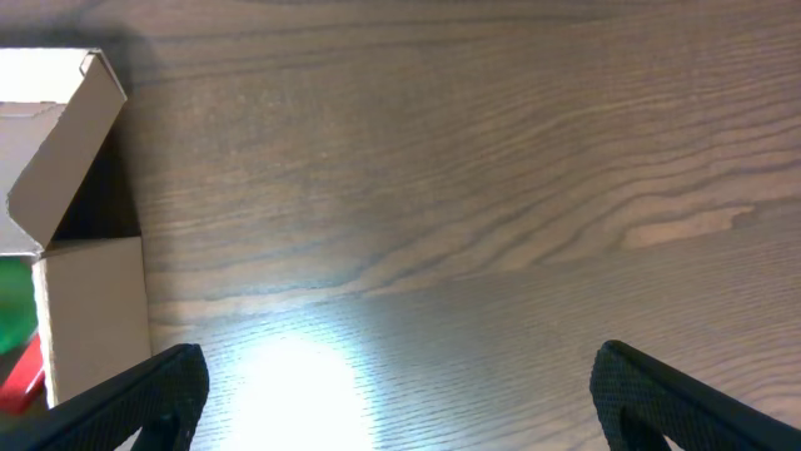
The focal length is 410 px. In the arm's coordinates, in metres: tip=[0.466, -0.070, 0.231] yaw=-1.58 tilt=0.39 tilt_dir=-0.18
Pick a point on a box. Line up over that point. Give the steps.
Box: at (40, 95)
Spot straight below the gripper: (377, 252)
Error right in the image ~ -0.245 m
Error up in the image ~ 0.117 m
Image right, in the arm's axes = (cos(yaw), sin(yaw)) = (cos(-1.58), sin(-1.58)) = (-0.009, -1.000)
Image up, in the arm's axes = (-sin(yaw), cos(yaw)) = (1.000, -0.009)
Move = error right * image right + error up * image up = -0.245 * (-0.009, -1.000) + 0.117 * (1.000, -0.009) = (0.119, 0.244) m
New position = tip + move = (0.466, -0.070) + (0.119, 0.244) = (0.585, 0.174) m
Length of the move = sqrt(0.119**2 + 0.244**2) = 0.271 m
Lined up to begin with (within 0.02 m)? 0.271 >= 0.02, so no
